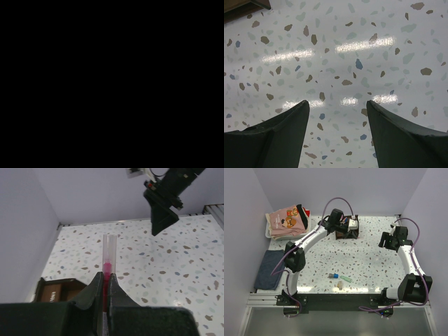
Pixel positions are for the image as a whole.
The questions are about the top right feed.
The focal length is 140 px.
Taking depth into account, the table seen at x=339, y=46 and the spot at x=423, y=6 are 0.158 metres apart.
Taking depth into account, the spot at x=311, y=12 and the spot at x=280, y=101 are 0.205 metres apart.
Taking depth into account, the spot at x=243, y=56 and the spot at x=279, y=115 are 0.293 metres apart.
Taking depth into account, the spot at x=275, y=64 and the spot at x=310, y=25 are 0.115 metres apart.
